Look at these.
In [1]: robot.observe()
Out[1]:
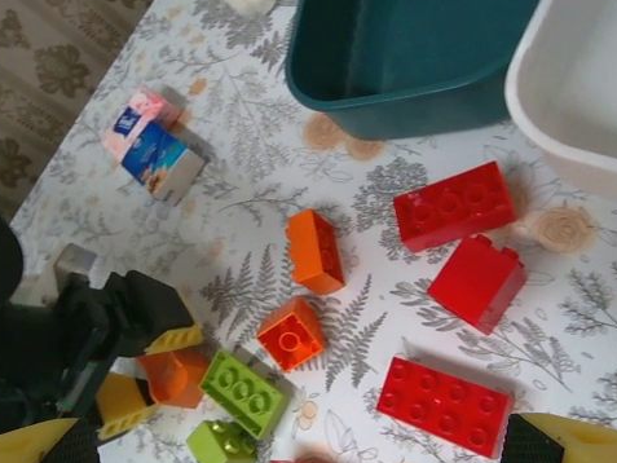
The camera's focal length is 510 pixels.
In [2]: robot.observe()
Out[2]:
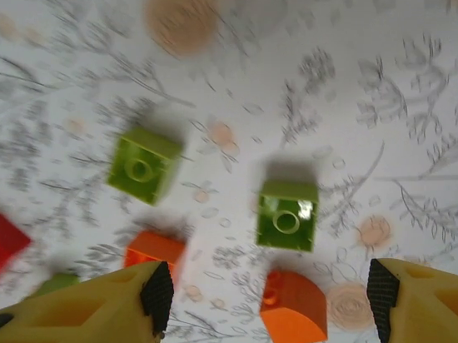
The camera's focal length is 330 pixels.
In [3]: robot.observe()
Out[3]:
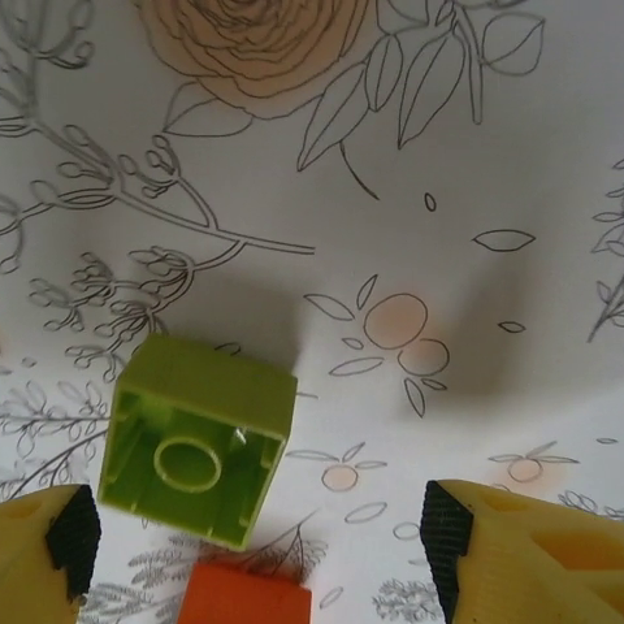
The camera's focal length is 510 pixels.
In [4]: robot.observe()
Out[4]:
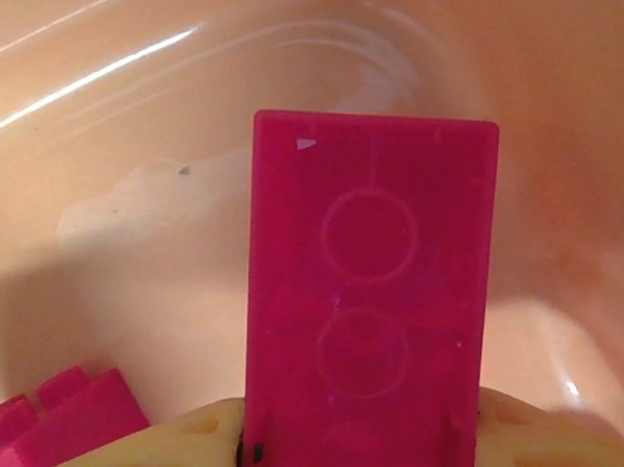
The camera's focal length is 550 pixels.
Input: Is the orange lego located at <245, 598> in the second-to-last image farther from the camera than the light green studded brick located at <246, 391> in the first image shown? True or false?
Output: false
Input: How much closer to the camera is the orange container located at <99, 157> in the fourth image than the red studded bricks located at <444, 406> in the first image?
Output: 5.6 inches
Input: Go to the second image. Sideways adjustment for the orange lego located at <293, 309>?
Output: 0.6 inches to the right
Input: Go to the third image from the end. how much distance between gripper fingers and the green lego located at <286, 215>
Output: approximately 3.3 inches
